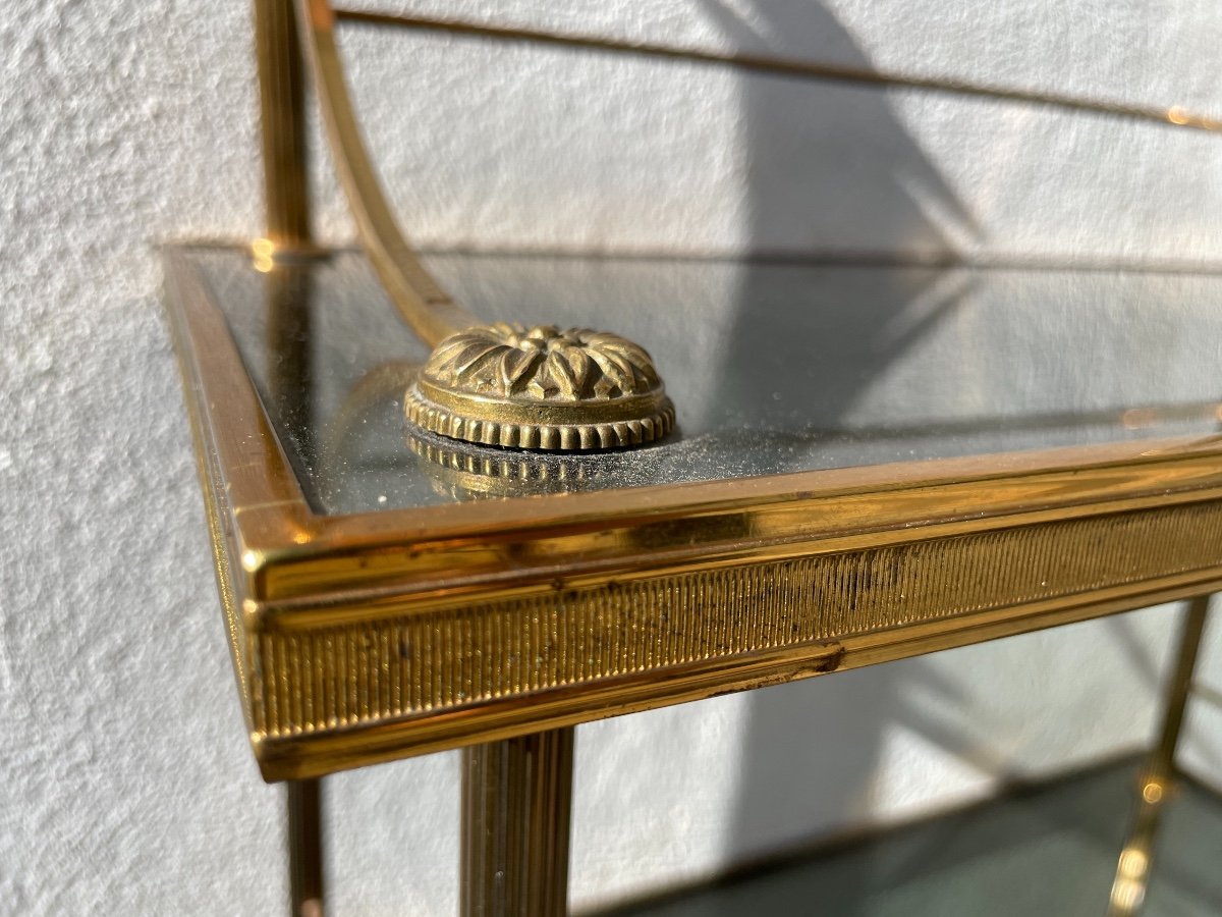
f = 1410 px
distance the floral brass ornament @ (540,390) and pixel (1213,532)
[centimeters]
About 11.9 cm
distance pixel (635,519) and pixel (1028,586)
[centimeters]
About 7.3 cm
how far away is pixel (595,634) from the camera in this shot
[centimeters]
About 18.6 cm
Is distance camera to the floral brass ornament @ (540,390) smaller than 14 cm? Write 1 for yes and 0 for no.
0
